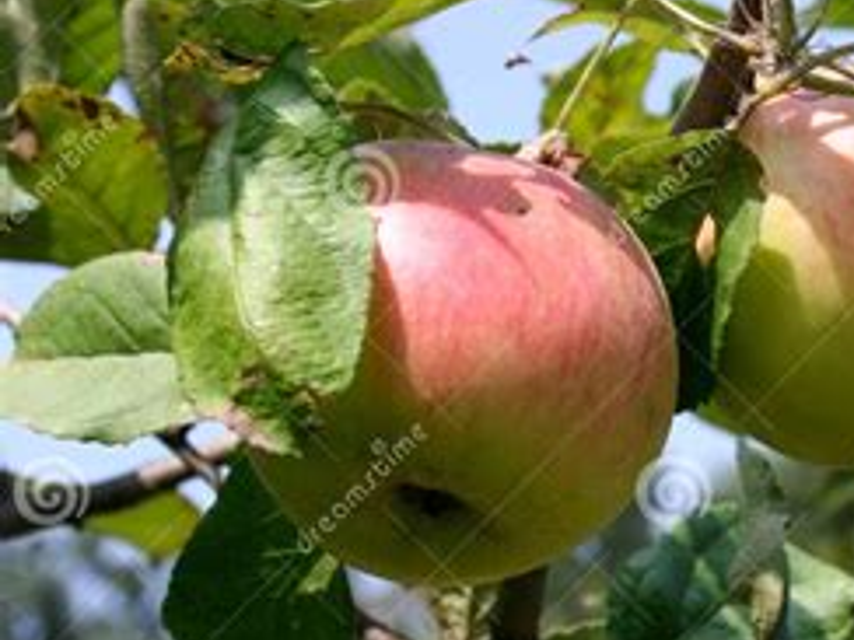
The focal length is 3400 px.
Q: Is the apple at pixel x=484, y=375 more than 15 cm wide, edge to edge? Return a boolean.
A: False
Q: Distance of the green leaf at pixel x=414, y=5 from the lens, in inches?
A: 22.5 in
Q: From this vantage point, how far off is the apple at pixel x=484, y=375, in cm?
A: 55.0 cm
